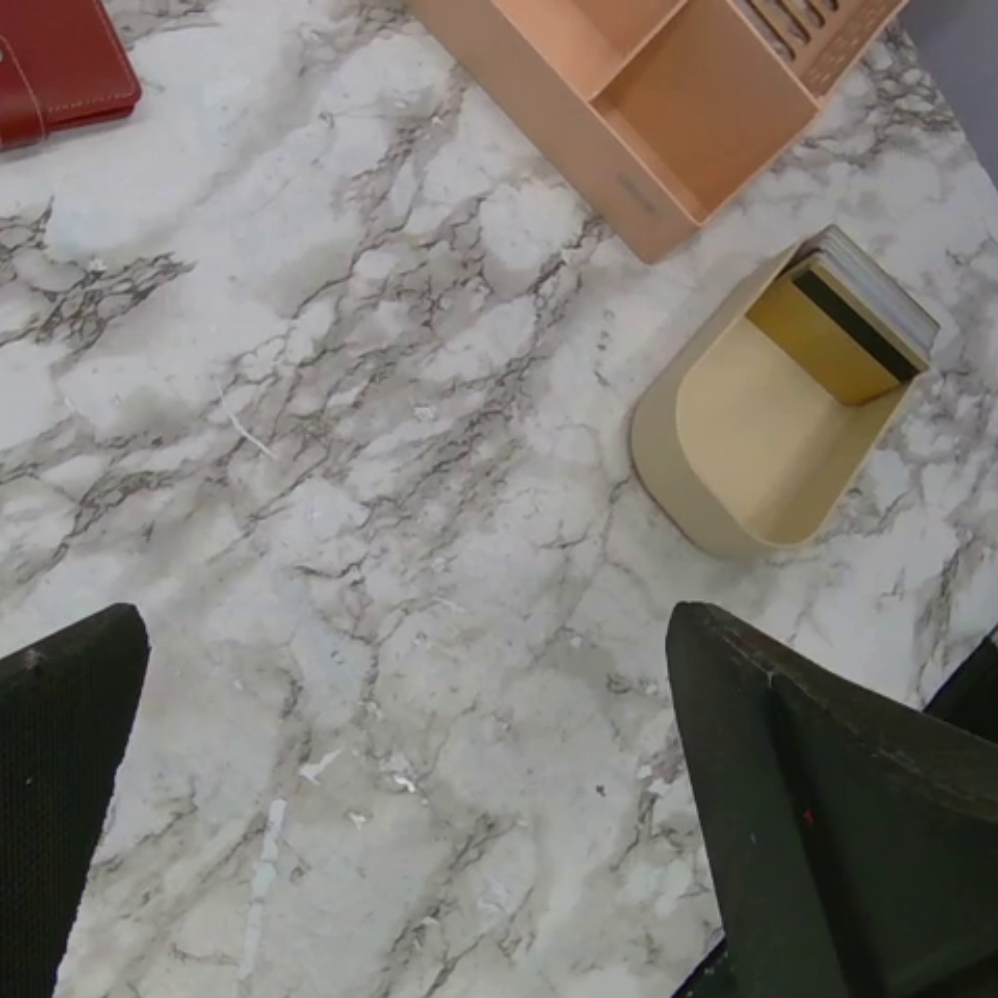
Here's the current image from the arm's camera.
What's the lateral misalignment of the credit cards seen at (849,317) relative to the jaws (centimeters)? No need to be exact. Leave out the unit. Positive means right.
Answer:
+22
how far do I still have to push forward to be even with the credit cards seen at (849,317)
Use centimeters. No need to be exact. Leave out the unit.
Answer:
29
